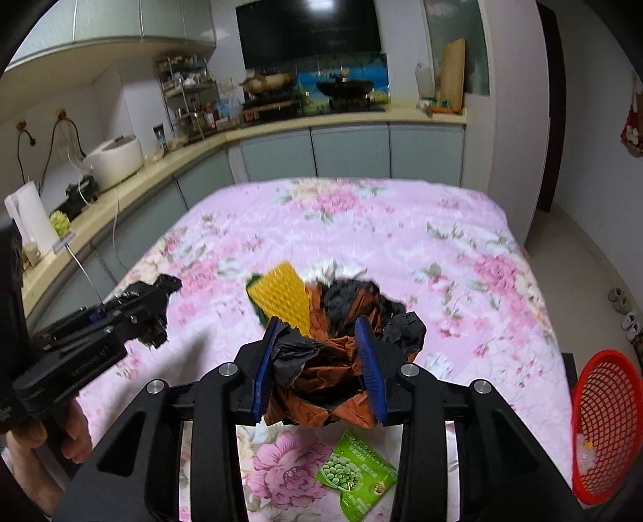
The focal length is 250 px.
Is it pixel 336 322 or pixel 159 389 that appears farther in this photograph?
pixel 336 322

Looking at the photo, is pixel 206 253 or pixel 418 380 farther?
pixel 206 253

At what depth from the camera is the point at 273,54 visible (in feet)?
3.57

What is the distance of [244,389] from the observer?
0.229 feet

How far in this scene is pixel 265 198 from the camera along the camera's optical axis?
485 mm

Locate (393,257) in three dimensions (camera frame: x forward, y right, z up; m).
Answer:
(0.306, 0.094, 0.007)

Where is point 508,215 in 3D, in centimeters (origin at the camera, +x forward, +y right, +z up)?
(86.2, 85.5, 21.9)

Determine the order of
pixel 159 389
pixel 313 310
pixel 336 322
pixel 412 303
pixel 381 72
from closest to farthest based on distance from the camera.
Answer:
pixel 159 389, pixel 336 322, pixel 313 310, pixel 412 303, pixel 381 72

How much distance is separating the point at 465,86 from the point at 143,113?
1604 millimetres

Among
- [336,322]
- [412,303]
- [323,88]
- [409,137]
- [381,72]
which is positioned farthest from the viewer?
[381,72]

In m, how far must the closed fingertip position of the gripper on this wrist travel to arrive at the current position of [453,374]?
0.14

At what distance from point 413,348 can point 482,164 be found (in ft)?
3.44

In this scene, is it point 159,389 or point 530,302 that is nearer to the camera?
point 159,389

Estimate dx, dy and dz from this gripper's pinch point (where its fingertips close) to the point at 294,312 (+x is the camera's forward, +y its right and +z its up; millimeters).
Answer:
(88, -23, -7)

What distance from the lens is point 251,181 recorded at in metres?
1.22

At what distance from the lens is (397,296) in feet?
0.84

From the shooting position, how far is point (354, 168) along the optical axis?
111.5cm

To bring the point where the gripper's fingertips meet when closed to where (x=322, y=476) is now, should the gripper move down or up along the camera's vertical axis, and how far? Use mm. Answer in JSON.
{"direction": "down", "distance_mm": 101}

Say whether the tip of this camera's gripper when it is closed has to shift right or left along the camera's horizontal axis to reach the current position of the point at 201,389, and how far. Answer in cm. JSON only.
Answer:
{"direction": "left", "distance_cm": 3.8}

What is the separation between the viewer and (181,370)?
21.1 centimetres

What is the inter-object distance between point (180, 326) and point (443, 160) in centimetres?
122.7

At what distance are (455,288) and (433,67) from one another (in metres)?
1.61

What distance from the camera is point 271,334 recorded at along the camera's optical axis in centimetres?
10.1

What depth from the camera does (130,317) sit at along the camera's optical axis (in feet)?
0.41

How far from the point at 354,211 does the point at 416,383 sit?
364 millimetres

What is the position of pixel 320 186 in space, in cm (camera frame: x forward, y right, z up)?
(49.3, 0.1, 15.7)

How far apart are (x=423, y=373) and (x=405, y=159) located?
1.18 metres
